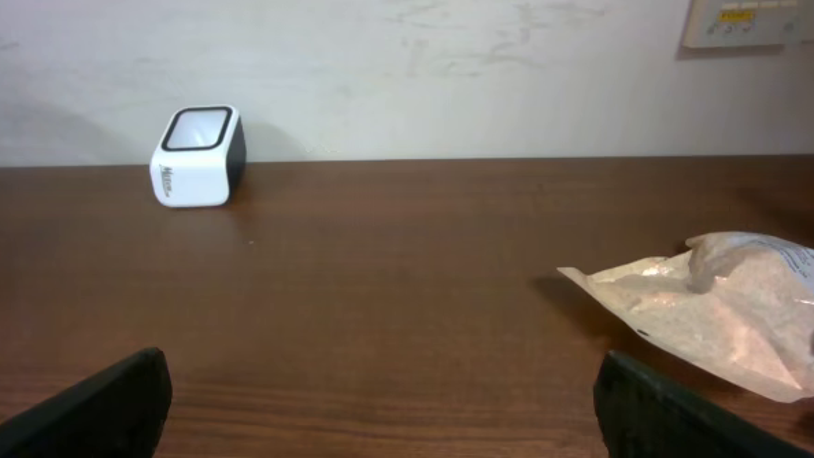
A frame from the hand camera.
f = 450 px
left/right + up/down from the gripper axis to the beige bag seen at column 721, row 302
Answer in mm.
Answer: Right: 229 millimeters, down: 110 millimeters
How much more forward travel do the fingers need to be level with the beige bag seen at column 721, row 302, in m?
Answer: Approx. 0.175 meters
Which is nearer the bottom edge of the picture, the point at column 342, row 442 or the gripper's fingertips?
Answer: The point at column 342, row 442
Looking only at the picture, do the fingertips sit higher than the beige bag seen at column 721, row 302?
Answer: No
